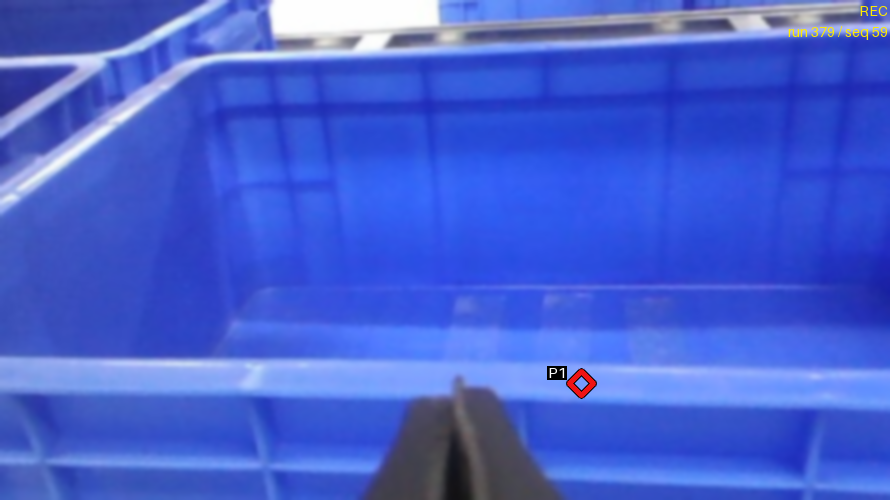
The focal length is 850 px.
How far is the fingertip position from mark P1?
9.7 cm

